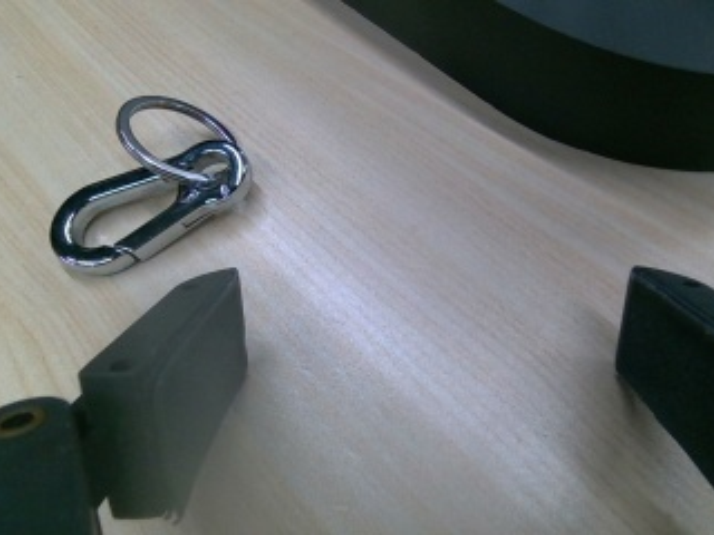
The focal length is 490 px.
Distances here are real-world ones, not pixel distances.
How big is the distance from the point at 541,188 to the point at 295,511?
9.3 centimetres

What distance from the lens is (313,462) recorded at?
9.4cm

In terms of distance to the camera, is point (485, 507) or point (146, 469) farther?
point (485, 507)

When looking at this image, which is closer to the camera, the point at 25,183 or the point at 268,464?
the point at 268,464

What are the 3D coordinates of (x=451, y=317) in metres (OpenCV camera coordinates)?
(0.021, 0.011, 0.106)

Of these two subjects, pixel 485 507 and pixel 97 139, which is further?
pixel 97 139

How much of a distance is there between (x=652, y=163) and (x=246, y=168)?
104mm

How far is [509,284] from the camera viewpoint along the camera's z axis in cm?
10.9

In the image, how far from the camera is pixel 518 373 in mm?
99

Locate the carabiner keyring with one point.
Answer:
[148,208]

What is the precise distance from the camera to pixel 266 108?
141mm

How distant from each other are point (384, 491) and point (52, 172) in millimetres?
117

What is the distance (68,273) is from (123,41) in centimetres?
8.5

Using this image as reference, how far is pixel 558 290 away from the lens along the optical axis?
10.7cm

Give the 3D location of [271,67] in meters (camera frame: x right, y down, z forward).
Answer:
(-0.026, -0.061, 0.149)

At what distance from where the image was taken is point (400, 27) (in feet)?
0.486

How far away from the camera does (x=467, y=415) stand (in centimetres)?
9.6

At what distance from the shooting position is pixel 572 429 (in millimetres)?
93
